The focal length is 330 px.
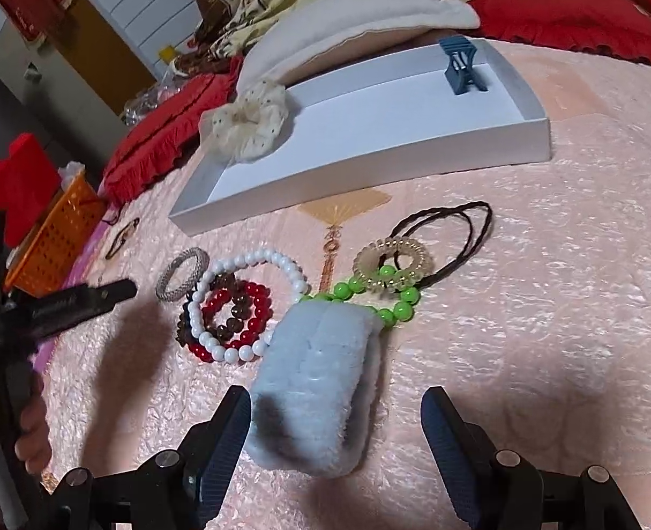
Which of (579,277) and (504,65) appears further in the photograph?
(504,65)

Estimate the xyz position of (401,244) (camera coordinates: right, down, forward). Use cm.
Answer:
(4.3, -1.2, 18.2)

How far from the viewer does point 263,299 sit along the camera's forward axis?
0.21 m

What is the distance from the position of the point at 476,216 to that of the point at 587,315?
0.284 feet

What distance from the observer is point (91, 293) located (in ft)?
0.62

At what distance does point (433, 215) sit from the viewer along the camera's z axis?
0.632 feet

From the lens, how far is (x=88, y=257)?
1.709 ft

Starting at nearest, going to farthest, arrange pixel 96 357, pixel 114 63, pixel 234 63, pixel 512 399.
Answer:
pixel 512 399 → pixel 96 357 → pixel 234 63 → pixel 114 63

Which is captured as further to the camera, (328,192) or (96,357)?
(96,357)

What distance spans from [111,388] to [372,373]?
250 mm

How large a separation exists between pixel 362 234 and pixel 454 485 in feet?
0.53

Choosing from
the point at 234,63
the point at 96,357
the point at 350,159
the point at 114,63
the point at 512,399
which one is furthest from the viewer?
the point at 114,63

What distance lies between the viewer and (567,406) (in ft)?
0.33

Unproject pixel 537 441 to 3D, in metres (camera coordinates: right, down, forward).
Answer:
(0.086, 0.067, 0.098)

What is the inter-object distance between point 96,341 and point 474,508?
391mm

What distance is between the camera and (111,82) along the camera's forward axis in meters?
1.13

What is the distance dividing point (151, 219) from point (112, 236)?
14.0cm

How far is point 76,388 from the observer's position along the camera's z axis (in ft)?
0.91

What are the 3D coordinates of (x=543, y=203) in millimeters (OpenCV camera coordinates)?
(128, -41, 163)

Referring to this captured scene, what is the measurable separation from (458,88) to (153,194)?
462 millimetres

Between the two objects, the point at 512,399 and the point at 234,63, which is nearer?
the point at 512,399

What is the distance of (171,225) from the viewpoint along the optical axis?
1.199 feet

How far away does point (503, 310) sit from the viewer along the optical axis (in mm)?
140
